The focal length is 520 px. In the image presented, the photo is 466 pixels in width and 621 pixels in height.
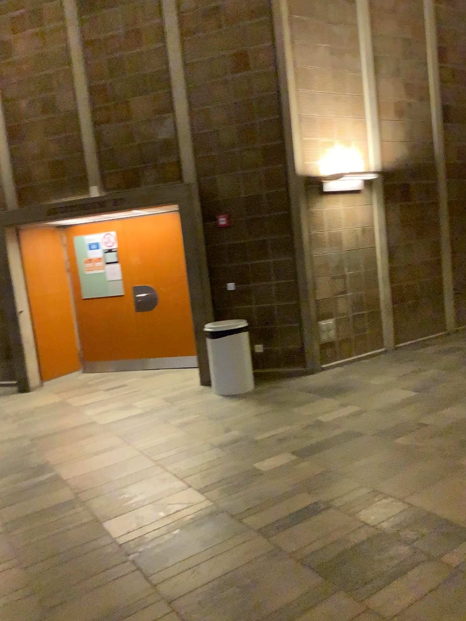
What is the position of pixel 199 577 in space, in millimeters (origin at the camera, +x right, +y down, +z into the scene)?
(-151, 1254, 2361)

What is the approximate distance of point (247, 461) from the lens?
357cm

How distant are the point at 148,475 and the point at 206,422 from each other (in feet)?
3.51

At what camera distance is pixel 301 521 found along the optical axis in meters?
2.72

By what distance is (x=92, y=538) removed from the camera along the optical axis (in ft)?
9.18

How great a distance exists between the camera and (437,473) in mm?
3061

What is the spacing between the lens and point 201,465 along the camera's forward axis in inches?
141

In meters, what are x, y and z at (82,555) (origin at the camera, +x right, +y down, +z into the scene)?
(-0.77, 1.29, 2.64)

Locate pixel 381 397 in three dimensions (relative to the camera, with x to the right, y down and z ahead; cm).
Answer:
(132, 83, 457)

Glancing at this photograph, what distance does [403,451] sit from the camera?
342cm

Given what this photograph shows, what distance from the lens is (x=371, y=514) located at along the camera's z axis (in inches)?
106

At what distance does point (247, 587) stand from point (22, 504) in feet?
5.81

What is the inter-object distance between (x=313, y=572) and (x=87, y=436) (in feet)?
8.84

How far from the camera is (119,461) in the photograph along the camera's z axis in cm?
384

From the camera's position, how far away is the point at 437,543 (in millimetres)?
2387
